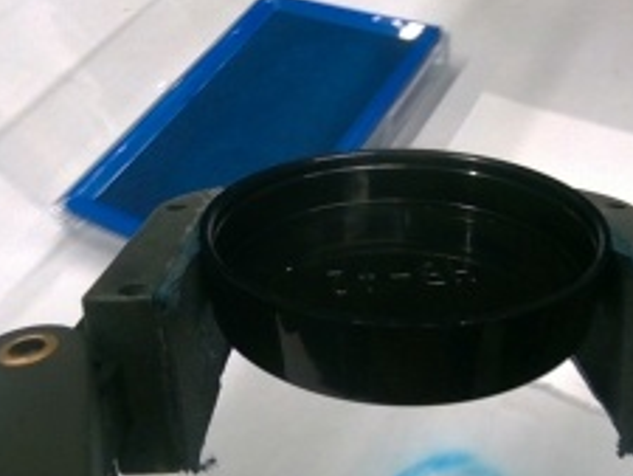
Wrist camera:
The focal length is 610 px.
Behind the round black cap @ <403, 283>, at a greater camera distance, sits the spot at <527, 142>, by 119 mm.
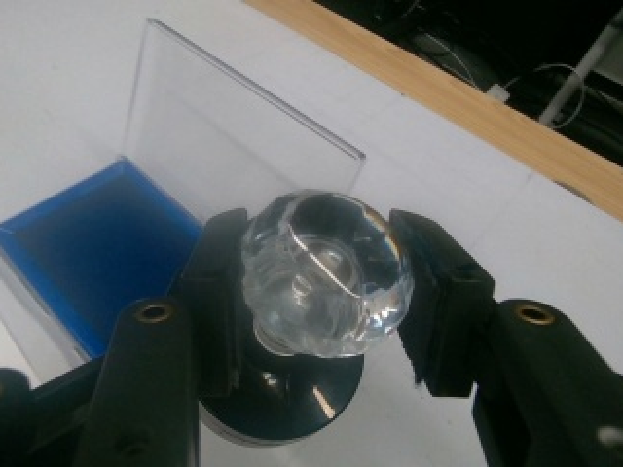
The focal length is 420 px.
Behind the spot at <402, 275>, at a greater camera distance, sits the spot at <614, 71>, by 1281 mm.
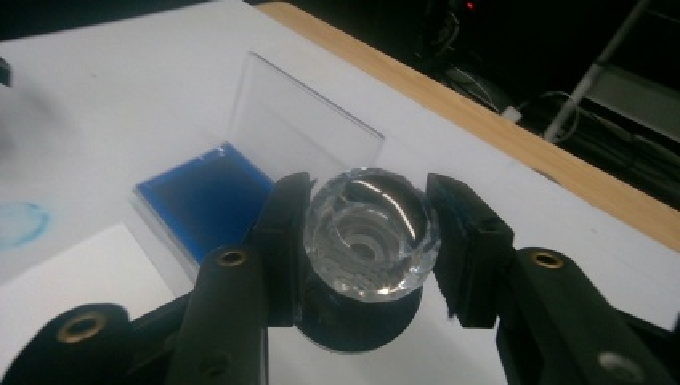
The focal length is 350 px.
Behind the stamp @ <369, 241>, at a greater camera distance, sits the spot at <92, 243>, by 158 mm.
